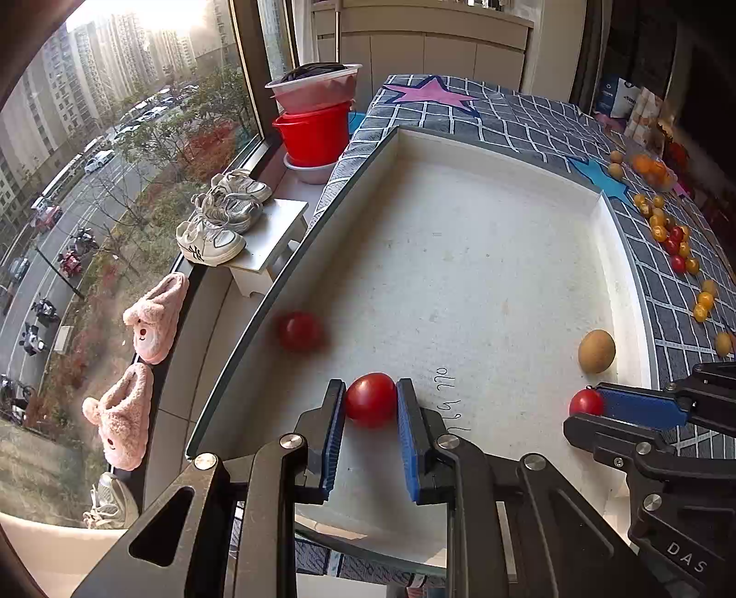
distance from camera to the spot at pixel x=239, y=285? 787 mm.
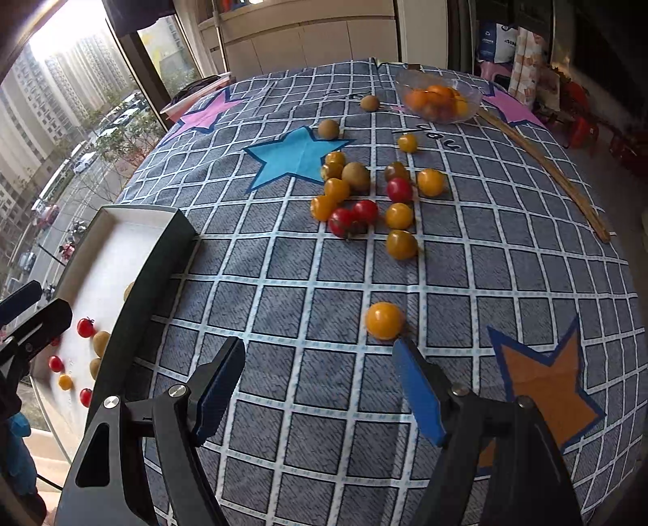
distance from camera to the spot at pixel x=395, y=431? 122 mm.
